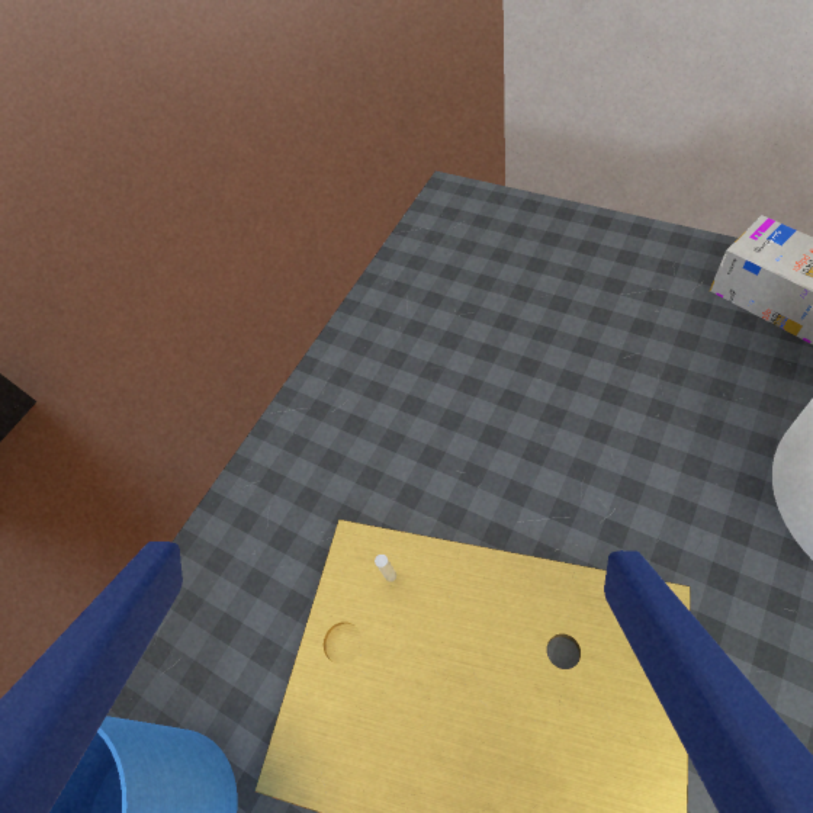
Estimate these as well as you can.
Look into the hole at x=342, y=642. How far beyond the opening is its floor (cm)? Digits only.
0.5
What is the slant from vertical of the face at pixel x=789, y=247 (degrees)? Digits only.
90
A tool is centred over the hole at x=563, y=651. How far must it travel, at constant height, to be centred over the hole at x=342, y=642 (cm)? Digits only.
11.1
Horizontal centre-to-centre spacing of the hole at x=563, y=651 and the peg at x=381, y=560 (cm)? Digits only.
9.5
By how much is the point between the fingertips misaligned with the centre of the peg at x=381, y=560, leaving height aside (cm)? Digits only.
6.5
